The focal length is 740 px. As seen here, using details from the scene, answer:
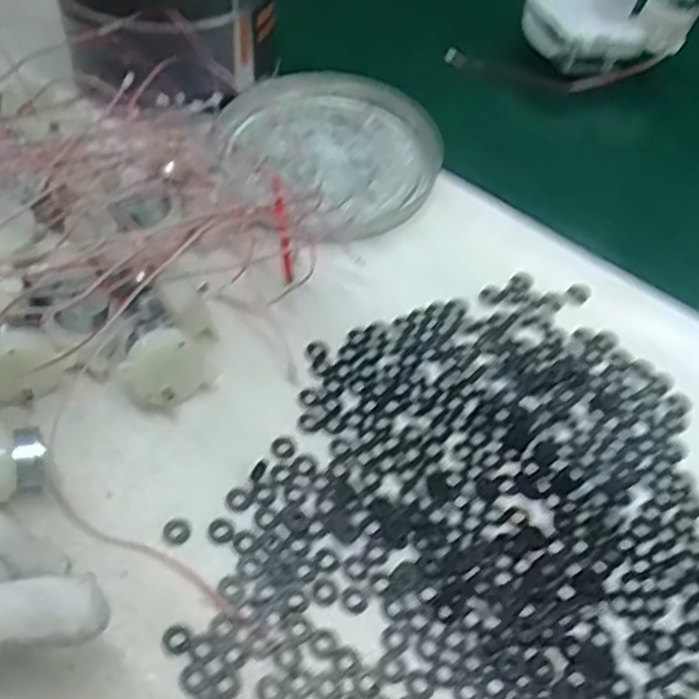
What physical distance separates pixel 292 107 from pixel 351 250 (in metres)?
0.128

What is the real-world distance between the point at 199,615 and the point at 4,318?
0.490 feet

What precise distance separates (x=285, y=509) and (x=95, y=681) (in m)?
0.092

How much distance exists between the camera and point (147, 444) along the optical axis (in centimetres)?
31.8

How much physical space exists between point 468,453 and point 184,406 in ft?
0.417

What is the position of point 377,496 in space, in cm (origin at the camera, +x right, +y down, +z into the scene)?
(1.2, 6.1, 30.9)

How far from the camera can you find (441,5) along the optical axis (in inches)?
27.42

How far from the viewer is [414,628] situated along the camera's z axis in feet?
0.912

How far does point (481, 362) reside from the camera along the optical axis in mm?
354

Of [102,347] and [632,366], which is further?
[632,366]

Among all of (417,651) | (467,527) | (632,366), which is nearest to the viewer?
(417,651)

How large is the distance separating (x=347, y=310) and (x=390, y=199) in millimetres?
91

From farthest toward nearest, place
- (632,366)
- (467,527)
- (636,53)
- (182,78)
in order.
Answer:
(636,53)
(182,78)
(632,366)
(467,527)

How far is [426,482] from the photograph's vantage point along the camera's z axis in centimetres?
31.5

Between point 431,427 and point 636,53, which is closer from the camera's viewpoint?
point 431,427

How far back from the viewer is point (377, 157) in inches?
17.41

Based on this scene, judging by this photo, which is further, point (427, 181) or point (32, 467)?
point (427, 181)

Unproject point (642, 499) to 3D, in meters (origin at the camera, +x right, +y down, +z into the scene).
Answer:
(0.125, 0.064, 0.317)

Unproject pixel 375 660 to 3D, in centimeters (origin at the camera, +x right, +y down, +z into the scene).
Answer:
(0.9, 11.3, 27.1)

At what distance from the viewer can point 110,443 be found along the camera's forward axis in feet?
1.031

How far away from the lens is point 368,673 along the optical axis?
0.268 m

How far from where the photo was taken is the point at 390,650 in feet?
0.896

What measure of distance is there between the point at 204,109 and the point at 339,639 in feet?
0.948
